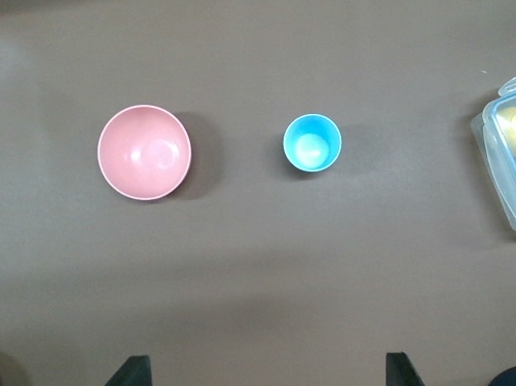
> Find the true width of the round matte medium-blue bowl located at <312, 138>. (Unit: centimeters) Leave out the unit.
8.3
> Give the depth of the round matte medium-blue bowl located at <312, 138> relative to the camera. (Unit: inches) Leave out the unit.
23.4
